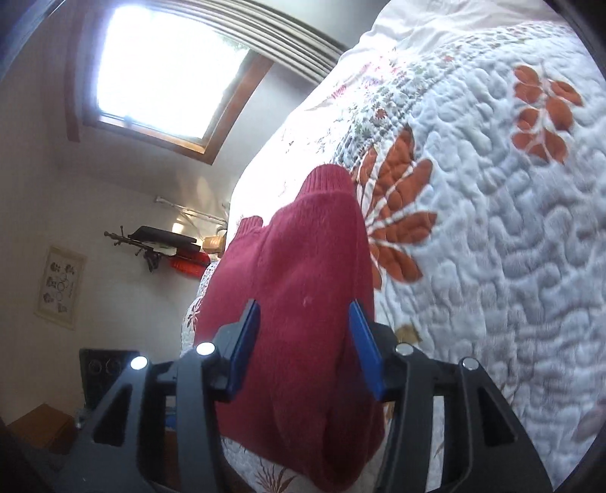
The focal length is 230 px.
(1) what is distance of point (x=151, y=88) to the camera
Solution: 139.7 centimeters
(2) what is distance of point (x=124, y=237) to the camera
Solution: 196.5 centimeters
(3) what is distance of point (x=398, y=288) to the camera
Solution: 18.5 centimeters
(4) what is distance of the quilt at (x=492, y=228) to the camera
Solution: 11.9 centimeters
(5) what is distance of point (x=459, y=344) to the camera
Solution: 13.9 centimeters
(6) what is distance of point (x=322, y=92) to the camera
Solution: 84.0 centimeters
